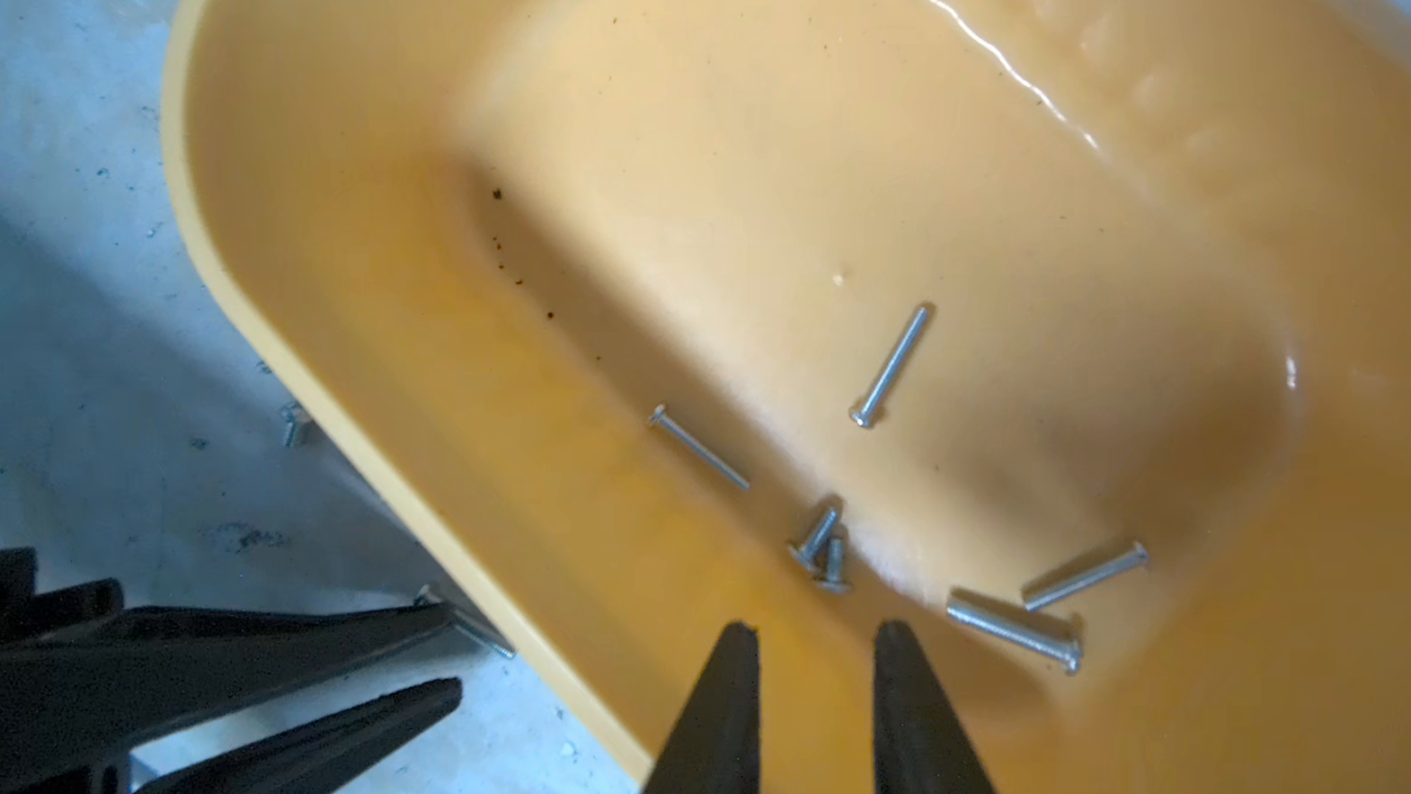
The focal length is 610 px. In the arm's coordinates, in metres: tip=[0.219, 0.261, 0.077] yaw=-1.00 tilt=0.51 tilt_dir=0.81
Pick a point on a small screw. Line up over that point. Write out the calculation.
Small screw: at (829, 581)
Going straight down, the gripper lands at: (816, 532)
Offset right in the image ≈ 0.003 m
Offset up in the image ≈ -0.012 m
Image right, in the arm's axes = (cos(yaw), sin(yaw)) = (cos(-1.00), sin(-1.00)) = (0.540, -0.841)
Image up, in the arm's axes = (-sin(yaw), cos(yaw)) = (0.841, 0.540)
Move = offset right × image right + offset up × image up = 0.003 × (0.540, -0.841) + (-0.012) × (0.841, 0.540) = (-0.008, -0.009) m
Goal = tip + move = (0.219, 0.261) + (-0.008, -0.009) = (0.211, 0.252) m
Length of the move = √((-0.008)² + (-0.009)²) = 0.012 m
Already lined up (within 0.02 m)? 0.012 < 0.02, so yes
